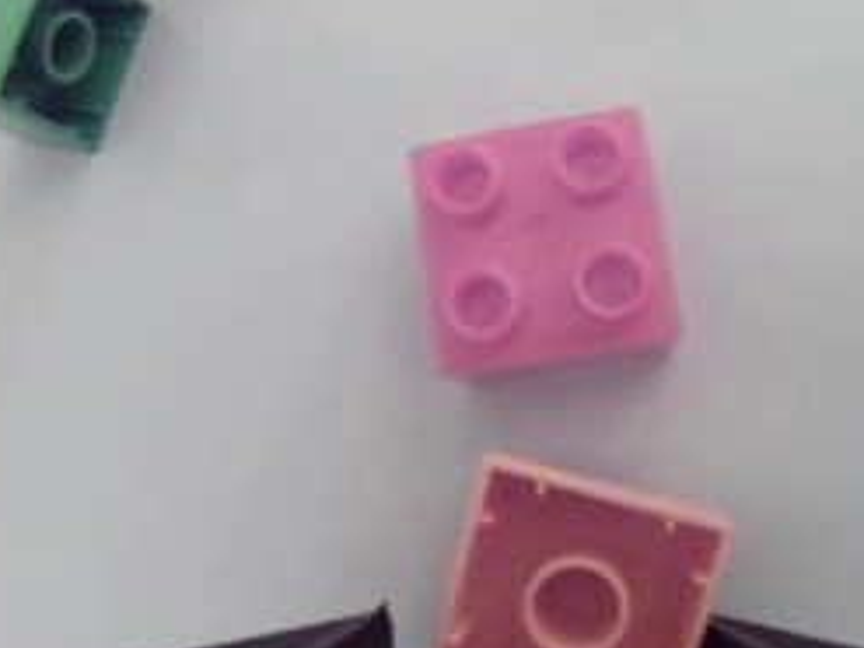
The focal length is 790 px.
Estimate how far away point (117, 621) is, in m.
0.126
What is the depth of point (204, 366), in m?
0.124
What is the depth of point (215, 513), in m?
0.124
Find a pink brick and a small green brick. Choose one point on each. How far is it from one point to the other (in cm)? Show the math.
Pink brick: at (540, 197), depth ≈ 9.7 cm
Small green brick: at (50, 29), depth ≈ 10.5 cm
Gap in the image plane ≈ 9.1 cm
Depth gap = 10.5 - 9.7 = 0.8 cm
Distance = √(gap in the image plane² + depth gap²) = √(9.1² + 0.8²) = 9.1 cm
